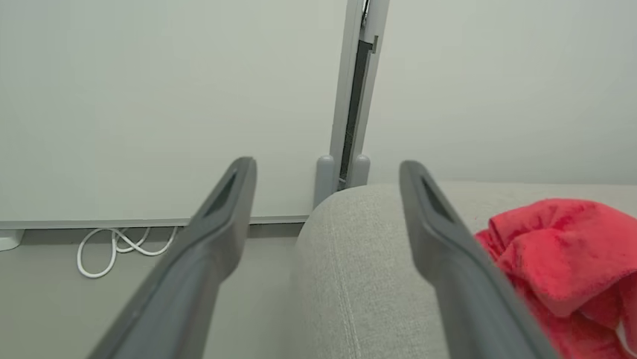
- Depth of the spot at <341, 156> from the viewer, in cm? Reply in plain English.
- From the viewpoint of this photo, the spot at <341, 156> is 80.7 cm away.
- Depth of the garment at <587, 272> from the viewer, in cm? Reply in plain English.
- From the viewpoint of this photo, the garment at <587, 272> is 22.3 cm away.
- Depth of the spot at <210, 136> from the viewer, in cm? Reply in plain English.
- From the viewpoint of this photo, the spot at <210, 136> is 73.1 cm away.
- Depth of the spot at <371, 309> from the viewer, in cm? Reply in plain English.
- From the viewpoint of this photo, the spot at <371, 309> is 32.6 cm away.
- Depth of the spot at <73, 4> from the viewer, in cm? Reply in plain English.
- From the viewpoint of this photo, the spot at <73, 4> is 57.2 cm away.
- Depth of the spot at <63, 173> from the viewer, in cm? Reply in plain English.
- From the viewpoint of this photo, the spot at <63, 173> is 72.6 cm away.
